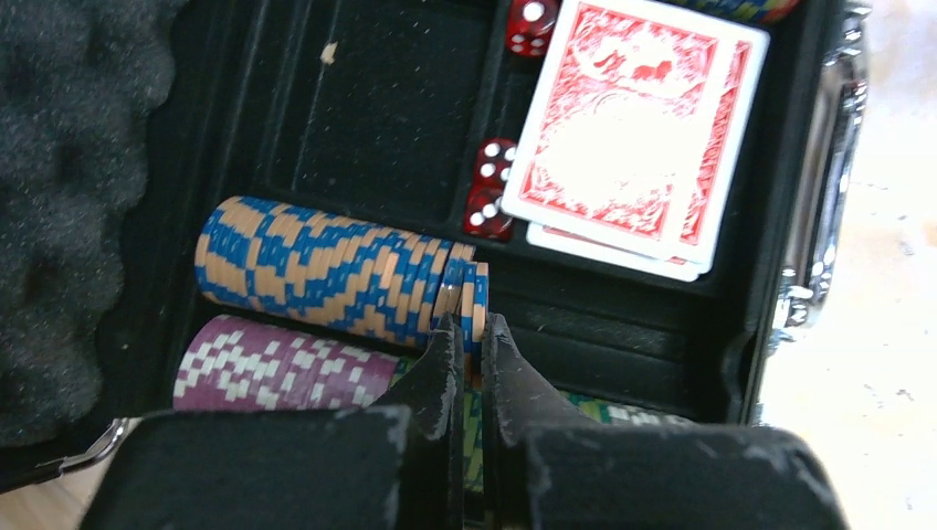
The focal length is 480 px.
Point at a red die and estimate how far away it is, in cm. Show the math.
Location: (532, 21)
Edges: (507, 28), (553, 28)
Apparent size = 553 - 507 = 46 px
Real size ≈ 1.7 cm
Depth = focal length × real size / apparent size = 480 × 1.7 / 46 = 17.7 cm
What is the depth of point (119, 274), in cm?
15.6
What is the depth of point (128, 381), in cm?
15.7
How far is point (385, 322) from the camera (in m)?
0.157
